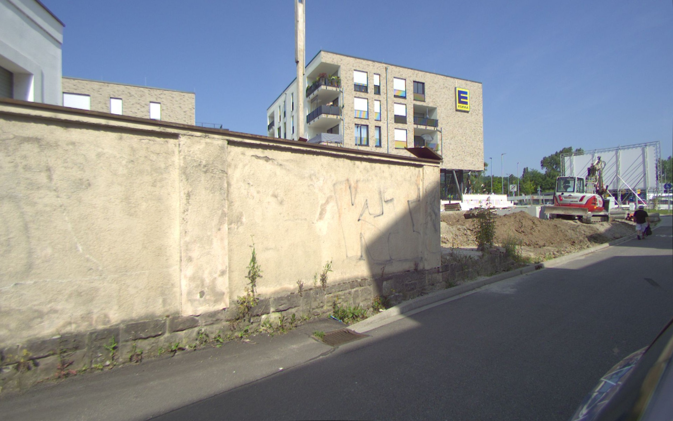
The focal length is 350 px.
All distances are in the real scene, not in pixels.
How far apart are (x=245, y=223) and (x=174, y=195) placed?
933 mm

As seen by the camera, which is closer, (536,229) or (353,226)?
(353,226)

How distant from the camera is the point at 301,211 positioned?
198 inches

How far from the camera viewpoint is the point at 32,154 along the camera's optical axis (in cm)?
316

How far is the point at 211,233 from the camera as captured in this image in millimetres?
4142

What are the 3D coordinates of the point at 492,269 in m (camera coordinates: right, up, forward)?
(3.91, -1.47, 8.46)

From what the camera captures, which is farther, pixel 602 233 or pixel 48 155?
pixel 602 233

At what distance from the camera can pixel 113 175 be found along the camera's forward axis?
3550 millimetres

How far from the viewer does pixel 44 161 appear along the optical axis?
321 cm

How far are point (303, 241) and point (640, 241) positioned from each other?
18.1m

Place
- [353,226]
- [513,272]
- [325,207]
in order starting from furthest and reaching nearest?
[513,272] > [353,226] > [325,207]

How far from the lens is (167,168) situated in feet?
12.8

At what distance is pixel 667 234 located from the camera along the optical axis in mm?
17828

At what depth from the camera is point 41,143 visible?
3185 millimetres

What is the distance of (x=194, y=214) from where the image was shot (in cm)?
401

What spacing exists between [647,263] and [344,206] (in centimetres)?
976

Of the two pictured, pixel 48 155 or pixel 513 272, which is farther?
pixel 513 272

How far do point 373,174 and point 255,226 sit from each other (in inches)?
93.6

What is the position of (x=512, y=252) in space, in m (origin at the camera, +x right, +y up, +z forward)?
(5.12, -1.24, 9.86)

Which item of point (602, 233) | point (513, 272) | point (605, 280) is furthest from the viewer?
point (602, 233)

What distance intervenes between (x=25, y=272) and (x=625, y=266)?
12437mm

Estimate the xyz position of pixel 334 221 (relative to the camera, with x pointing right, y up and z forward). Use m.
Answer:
(0.04, -0.22, 5.42)

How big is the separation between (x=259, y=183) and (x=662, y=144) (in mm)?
33134
